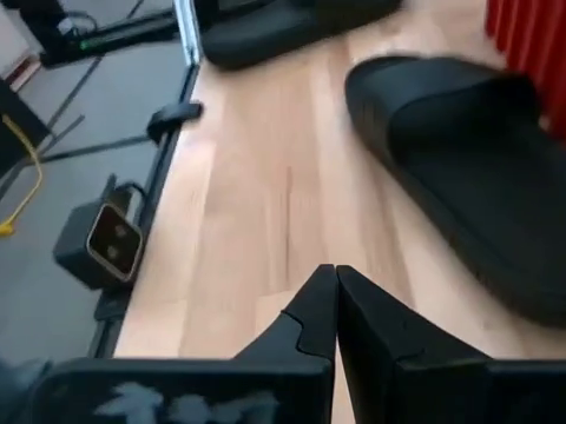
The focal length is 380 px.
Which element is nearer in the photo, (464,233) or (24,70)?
(464,233)

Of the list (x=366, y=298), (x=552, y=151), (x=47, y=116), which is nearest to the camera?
(x=366, y=298)

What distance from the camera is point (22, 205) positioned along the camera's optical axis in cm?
195.9

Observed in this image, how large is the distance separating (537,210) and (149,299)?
0.24 metres

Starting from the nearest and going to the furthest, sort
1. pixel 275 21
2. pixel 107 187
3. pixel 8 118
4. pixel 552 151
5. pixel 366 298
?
pixel 366 298
pixel 552 151
pixel 107 187
pixel 275 21
pixel 8 118

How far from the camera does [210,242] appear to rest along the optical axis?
0.930 ft

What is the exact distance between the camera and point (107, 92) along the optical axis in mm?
2594

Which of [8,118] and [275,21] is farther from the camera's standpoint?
[8,118]

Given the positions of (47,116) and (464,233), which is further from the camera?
(47,116)

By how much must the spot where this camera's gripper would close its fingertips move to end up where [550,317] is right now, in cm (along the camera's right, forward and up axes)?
(10.8, 5.9, -2.9)

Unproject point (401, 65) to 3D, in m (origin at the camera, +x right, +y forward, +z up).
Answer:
(0.085, 0.271, 0.105)

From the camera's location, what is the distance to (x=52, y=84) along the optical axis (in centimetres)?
279.9

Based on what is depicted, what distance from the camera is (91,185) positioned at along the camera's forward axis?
1.91 metres

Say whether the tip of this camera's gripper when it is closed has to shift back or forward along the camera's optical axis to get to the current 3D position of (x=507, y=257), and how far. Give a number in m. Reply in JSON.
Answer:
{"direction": "forward", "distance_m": 0.074}

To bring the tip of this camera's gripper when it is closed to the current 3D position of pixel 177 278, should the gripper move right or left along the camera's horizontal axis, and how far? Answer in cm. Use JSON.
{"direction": "left", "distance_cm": 8.8}

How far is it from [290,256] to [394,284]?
2.78 inches

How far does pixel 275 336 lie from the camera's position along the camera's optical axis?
6.4cm

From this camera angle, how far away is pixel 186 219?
0.31 metres

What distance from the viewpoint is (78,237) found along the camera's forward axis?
0.25 m

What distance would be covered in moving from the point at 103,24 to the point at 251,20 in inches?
12.69

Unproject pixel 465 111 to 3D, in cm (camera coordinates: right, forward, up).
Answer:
(11.3, 23.2, 6.2)

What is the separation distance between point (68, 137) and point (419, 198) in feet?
8.23

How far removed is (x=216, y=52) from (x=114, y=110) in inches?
87.30

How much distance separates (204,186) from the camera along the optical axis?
32.7 centimetres

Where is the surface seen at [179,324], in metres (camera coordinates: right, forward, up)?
(-0.065, 0.244, -0.072)

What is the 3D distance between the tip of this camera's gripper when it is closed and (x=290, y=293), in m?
0.13

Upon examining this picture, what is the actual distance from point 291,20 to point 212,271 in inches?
12.43
